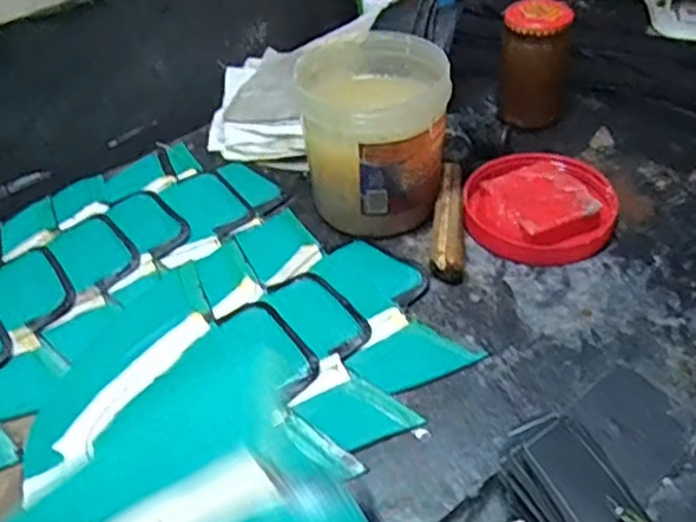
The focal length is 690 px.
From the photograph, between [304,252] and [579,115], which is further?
[579,115]

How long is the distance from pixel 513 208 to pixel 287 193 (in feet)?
0.664

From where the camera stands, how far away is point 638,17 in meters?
0.834

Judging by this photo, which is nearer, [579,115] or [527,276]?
[527,276]

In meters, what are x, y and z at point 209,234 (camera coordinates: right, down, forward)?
(-0.116, -0.022, 0.581)

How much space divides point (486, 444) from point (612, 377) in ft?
0.330

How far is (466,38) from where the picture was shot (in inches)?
32.52

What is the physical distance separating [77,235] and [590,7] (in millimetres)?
652

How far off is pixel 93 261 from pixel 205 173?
0.146 m

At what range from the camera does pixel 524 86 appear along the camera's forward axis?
64.6 cm

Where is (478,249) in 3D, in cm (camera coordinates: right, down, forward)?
(10.5, -0.9, 56.1)

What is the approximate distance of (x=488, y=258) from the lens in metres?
0.554

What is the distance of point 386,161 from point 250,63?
31.8 cm

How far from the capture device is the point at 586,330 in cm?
49.4

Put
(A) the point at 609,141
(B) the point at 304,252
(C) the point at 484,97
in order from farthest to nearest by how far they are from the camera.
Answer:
(C) the point at 484,97
(A) the point at 609,141
(B) the point at 304,252

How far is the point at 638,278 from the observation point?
528 mm

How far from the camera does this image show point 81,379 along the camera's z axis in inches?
18.91

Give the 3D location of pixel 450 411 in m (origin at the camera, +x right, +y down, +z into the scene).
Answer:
(0.067, 0.098, 0.454)

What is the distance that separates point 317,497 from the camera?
0.315 m

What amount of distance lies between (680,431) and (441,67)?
1.010ft

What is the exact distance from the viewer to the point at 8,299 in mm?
529

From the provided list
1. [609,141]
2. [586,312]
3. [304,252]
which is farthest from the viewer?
[609,141]

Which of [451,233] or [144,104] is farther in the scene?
[144,104]
